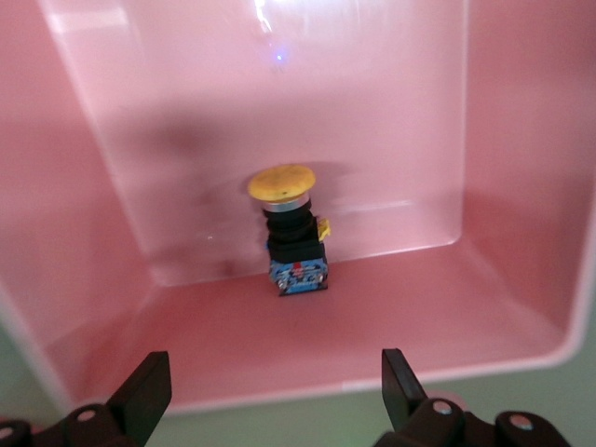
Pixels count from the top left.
Prompt: Straight-line distance, gripper fingertips to the pink rectangular plastic bin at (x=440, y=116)?
Response: 16.3 cm

